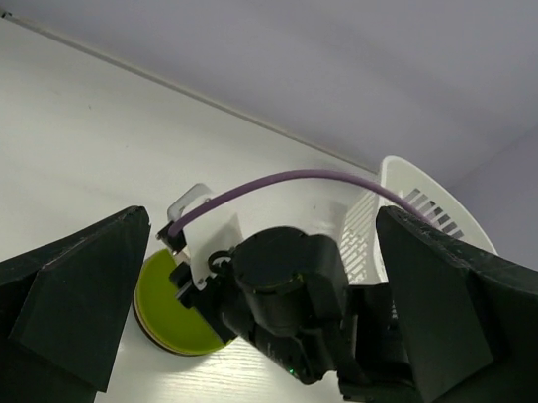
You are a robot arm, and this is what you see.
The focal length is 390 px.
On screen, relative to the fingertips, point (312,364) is lower.
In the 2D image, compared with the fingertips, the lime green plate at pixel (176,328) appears lower.
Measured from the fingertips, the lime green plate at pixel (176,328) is 15.2 inches away.
